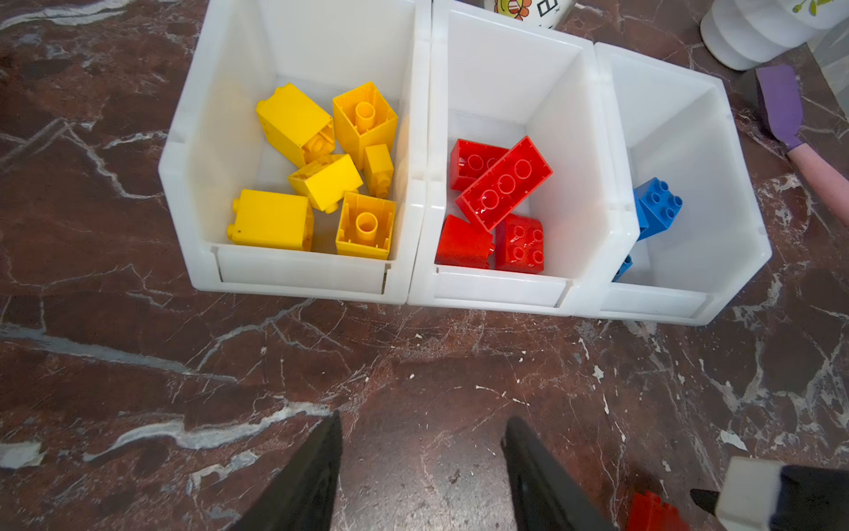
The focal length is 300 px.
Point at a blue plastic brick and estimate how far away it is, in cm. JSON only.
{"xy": [661, 205], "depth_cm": 24.3}
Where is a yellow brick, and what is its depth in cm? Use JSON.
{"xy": [275, 222], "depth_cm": 17.8}
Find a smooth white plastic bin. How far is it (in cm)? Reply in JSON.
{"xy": [325, 45], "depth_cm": 21.4}
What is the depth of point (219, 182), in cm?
16.2
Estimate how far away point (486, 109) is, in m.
0.27
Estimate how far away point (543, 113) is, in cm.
25.3
